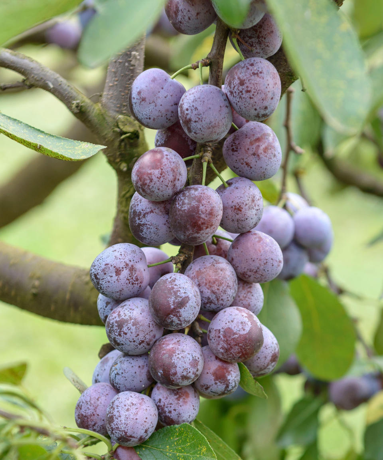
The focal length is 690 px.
Looking at the speckled plum near <253, 88>, how wide is it? [inches]
1.1
I want to know how far the small unripe plum near <120, 271> is from the green stem near <90, 434>. [inches]
3.4
Judging by the image, how wide do you think the small unripe plum near <120, 271> is? [inches]
1.2
